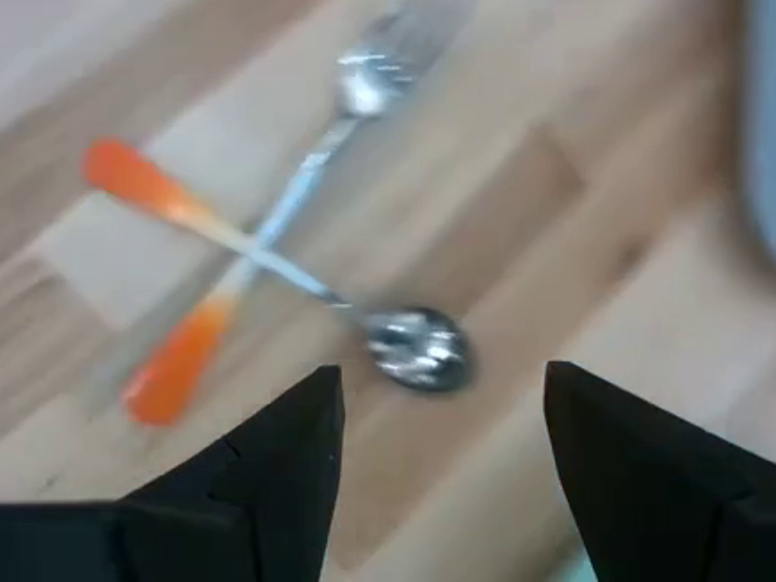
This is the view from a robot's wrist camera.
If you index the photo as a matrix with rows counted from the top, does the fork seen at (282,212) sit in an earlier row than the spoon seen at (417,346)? Yes.
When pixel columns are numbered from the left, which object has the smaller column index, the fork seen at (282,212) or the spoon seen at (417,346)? The fork.
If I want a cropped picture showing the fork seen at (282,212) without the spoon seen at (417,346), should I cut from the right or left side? Right.
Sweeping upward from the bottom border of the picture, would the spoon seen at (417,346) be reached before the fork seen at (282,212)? Yes.
